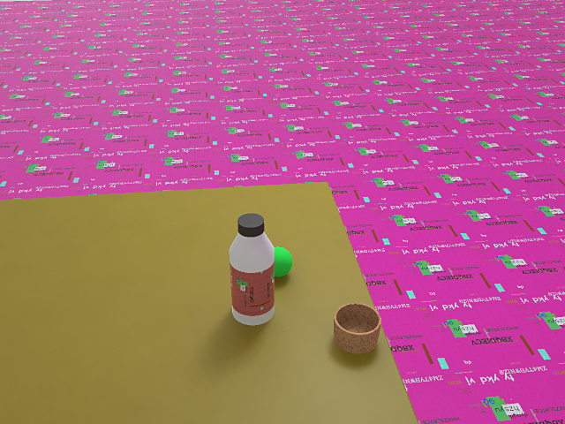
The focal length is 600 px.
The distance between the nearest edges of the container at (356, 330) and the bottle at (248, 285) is 0.078 meters.
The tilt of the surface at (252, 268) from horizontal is 90°.
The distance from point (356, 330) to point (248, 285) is 0.139 meters.
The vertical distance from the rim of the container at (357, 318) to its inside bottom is 0.025 meters.
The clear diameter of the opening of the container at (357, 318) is 0.049 meters.
